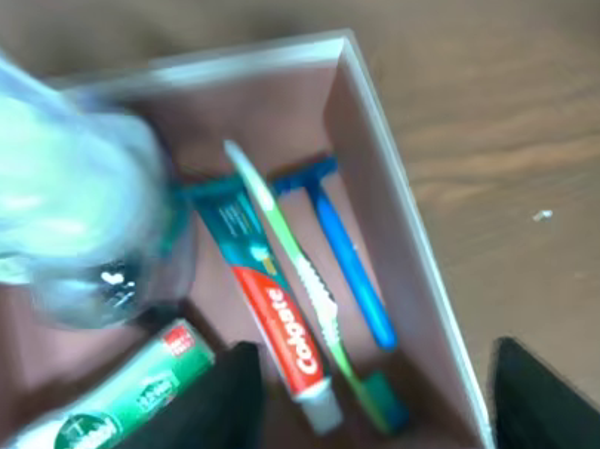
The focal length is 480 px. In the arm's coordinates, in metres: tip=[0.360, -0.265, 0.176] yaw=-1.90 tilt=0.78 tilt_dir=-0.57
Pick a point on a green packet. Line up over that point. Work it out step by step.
Green packet: pixel (83, 428)
Where the gripper would land: (288, 348)
Error right in the image ≈ -0.087 m
Error up in the image ≈ -0.034 m
Image right, in the arm's axes = (cos(yaw), sin(yaw)) = (cos(-1.90), sin(-1.90)) = (-0.323, -0.946)
Image up, in the arm's axes = (-sin(yaw), cos(yaw)) = (0.946, -0.323)
Move = error right × image right + error up × image up = -0.087 × (-0.323, -0.946) + (-0.034) × (0.946, -0.323) = (-0.004, 0.093) m
Target = tip + move = (0.360, -0.265) + (-0.004, 0.093) = (0.356, -0.172) m
Length of the move = √((-0.004)² + 0.093²) = 0.093 m
Lined up to begin with (within 0.02 m)? 0.093 ≥ 0.02, so no
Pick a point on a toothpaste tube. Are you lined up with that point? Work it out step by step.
Toothpaste tube: pixel (221, 200)
Where the gripper would land: (288, 348)
Error right in the image ≈ -0.039 m
Error up in the image ≈ 0.075 m
Image right, in the arm's axes = (cos(yaw), sin(yaw)) = (cos(-1.90), sin(-1.90)) = (-0.323, -0.946)
Image up, in the arm's axes = (-sin(yaw), cos(yaw)) = (0.946, -0.323)
Move = error right × image right + error up × image up = -0.039 × (-0.323, -0.946) + 0.075 × (0.946, -0.323) = (0.084, 0.013) m
Target = tip + move = (0.360, -0.265) + (0.084, 0.013) = (0.444, -0.252) m
Length of the move = √(0.084² + 0.013²) = 0.085 m
Lined up (within 0.02 m)? 0.085 ≥ 0.02, so no
